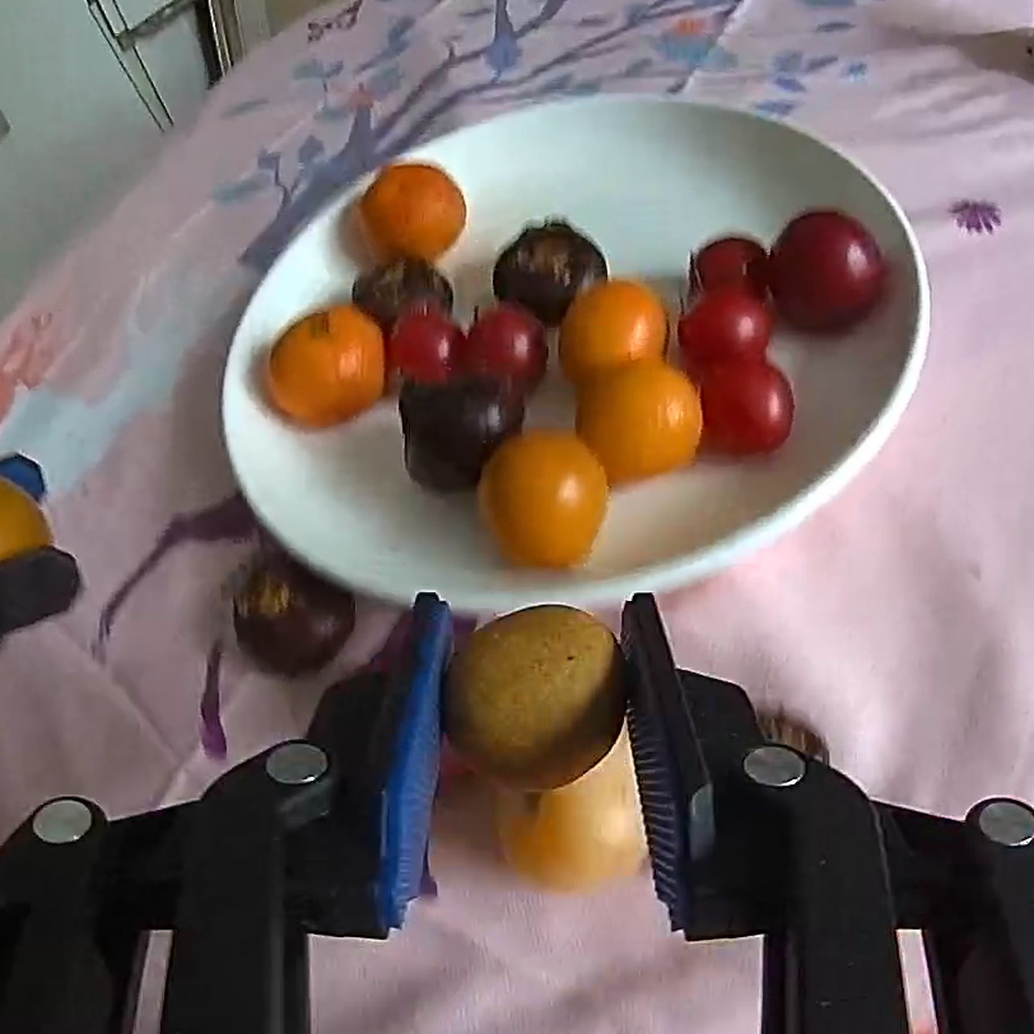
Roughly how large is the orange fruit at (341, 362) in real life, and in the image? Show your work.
True span ≈ 4.5 cm
Endpoints: (267, 386), (384, 349)
Span in pixels = √((384 - 267)² + (386 - 349)²) = 123 px
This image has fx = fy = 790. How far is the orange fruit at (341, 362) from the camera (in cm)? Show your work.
Distance = focal length × true span / span in pixels = 790 × 4.5 / 123 = 28.9 cm
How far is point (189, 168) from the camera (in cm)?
50.1
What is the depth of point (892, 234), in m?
0.25
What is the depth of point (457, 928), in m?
0.17
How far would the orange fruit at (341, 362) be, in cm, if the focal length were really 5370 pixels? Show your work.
Distance = focal length × true span / span in pixels = 5370 × 4.5 / 123 = 196.5 cm
